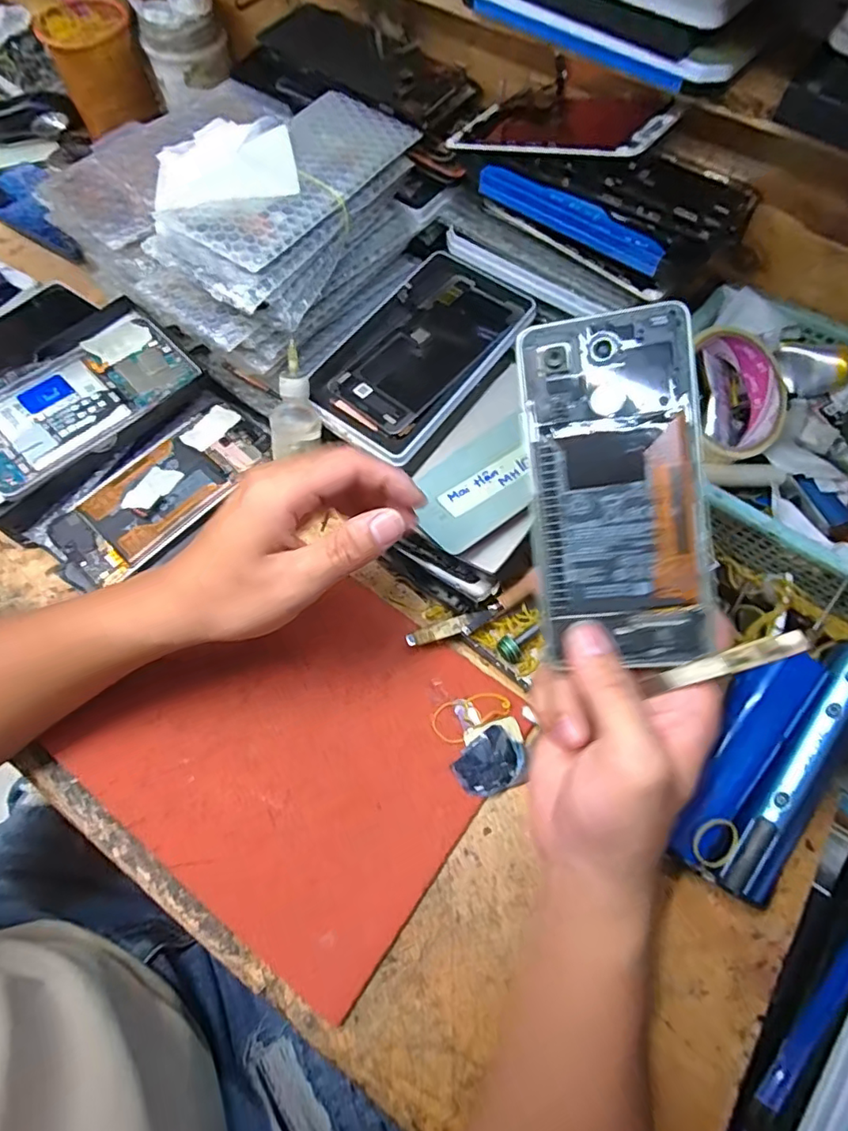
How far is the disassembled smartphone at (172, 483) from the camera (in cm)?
39.7
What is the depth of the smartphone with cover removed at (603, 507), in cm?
25.2
